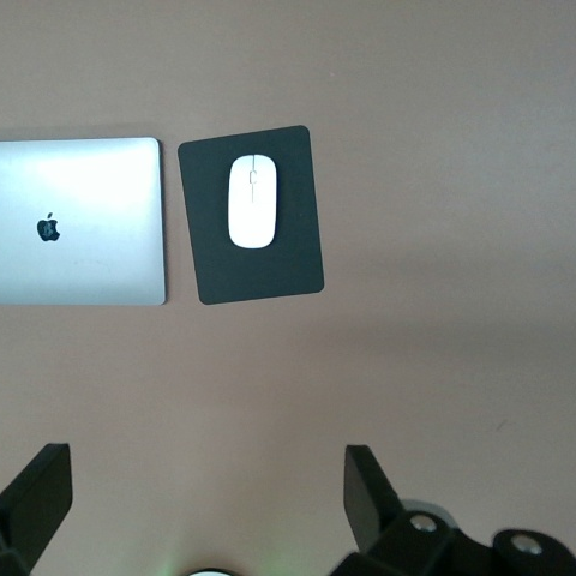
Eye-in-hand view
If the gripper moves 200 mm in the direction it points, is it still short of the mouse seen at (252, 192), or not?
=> Yes.
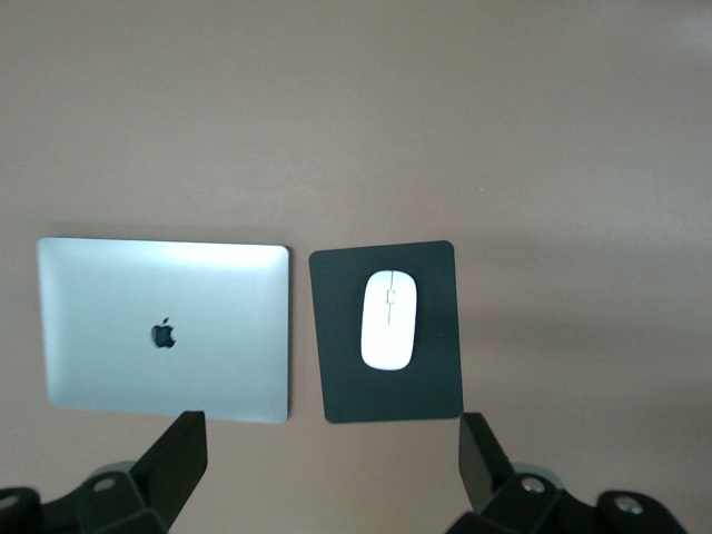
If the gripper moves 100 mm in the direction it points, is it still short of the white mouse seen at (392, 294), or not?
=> Yes.
